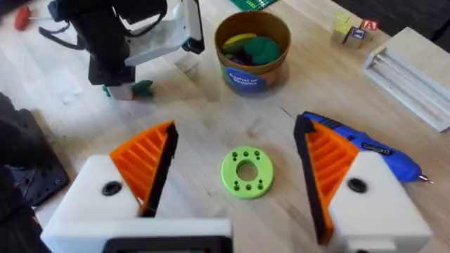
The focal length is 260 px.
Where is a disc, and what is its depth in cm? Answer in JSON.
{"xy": [246, 171], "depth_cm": 44.7}
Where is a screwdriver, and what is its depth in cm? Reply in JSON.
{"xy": [398, 162], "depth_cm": 40.6}
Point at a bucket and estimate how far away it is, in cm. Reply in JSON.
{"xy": [252, 49], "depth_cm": 45.9}
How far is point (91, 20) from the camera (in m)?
0.33
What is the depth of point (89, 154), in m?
0.48
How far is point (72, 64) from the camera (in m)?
0.60
